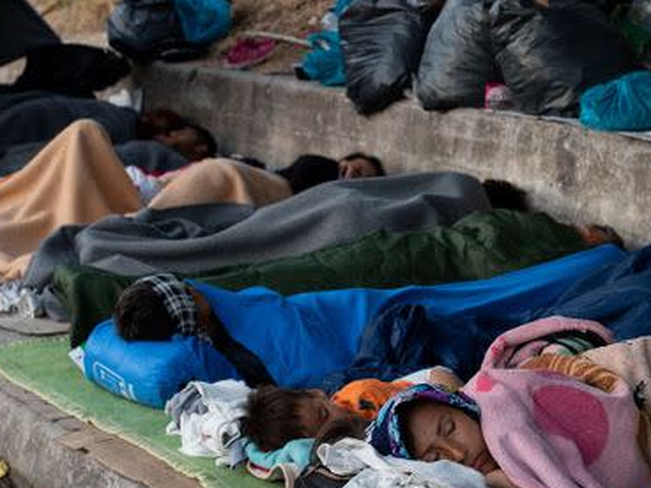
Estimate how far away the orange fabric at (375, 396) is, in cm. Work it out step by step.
Edge pixels: (329, 399), (412, 384)
Physical size ≈ 24.1 cm
Size in pixels = √((412 - 329)² + (399 - 384)²) = 84 px
Focal length ≈ 1440 px
Distance = focal length · physical size / size in pixels = 1440 · 24.1 / 84 = 413.1 cm
